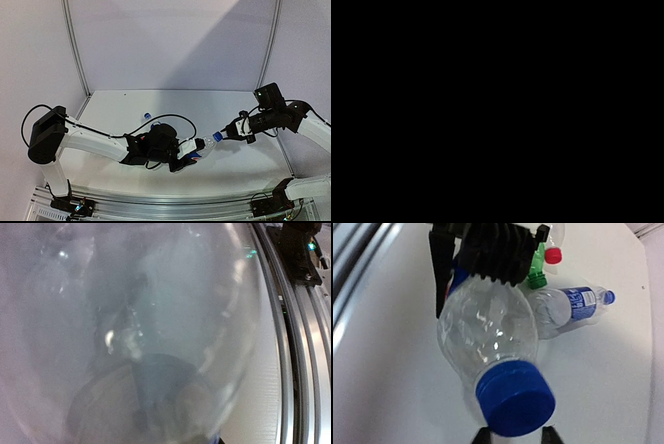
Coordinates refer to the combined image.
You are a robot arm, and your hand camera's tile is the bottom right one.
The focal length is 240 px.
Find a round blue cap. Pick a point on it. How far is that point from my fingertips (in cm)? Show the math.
Where the fingertips would meet: pixel (516, 437), depth ≈ 9.3 cm
Round blue cap: pixel (515, 399), depth ≈ 7.9 cm
Forward = object depth − fingertip depth = 7.9 − 9.3 = -1.4 cm
Right of the fingertips ≈ -0.1 cm
Down from the fingertips ≈ -2.3 cm
Straight-line distance = √(forward² + right² + down²) = √((-1.4)² + (-0.1)² + (-2.3)²) = 2.7 cm
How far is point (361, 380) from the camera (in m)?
0.230
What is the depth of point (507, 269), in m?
0.106
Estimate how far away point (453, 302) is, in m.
0.115
